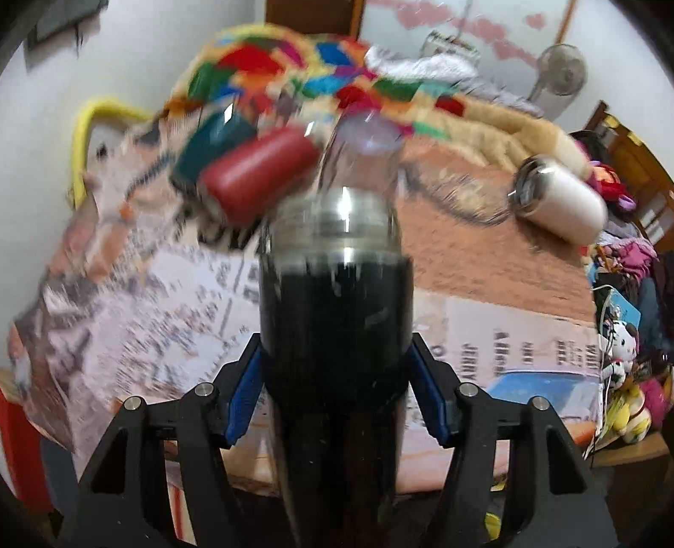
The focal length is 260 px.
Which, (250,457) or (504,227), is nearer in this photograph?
(250,457)

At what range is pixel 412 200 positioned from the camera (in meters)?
0.259

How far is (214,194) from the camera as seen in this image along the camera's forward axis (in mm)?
182

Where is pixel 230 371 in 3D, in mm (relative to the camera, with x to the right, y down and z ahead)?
(-40, 37, 88)

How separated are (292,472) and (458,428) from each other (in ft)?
0.217

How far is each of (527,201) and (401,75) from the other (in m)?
0.671

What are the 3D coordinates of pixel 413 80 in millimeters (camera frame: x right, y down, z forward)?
(227, -570, 594)

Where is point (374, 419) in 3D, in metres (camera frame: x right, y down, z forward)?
(0.013, 0.053, 0.083)

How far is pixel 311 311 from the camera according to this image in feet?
0.276

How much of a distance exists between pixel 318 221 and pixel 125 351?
206 mm

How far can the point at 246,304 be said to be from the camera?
0.196 meters

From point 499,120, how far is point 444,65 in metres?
0.362

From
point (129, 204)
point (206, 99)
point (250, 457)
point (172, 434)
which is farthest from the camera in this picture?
point (206, 99)

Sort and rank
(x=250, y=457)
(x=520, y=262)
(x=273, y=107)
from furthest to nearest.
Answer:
1. (x=273, y=107)
2. (x=520, y=262)
3. (x=250, y=457)

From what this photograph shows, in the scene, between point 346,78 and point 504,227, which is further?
point 346,78

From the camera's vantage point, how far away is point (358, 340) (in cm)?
8.4

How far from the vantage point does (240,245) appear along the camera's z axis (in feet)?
0.723

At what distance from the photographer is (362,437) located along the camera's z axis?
0.081 metres

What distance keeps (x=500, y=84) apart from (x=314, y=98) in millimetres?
1844

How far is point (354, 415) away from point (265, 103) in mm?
495

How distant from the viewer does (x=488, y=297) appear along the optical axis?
8.51 inches

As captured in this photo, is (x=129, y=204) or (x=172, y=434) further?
(x=129, y=204)

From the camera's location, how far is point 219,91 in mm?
448
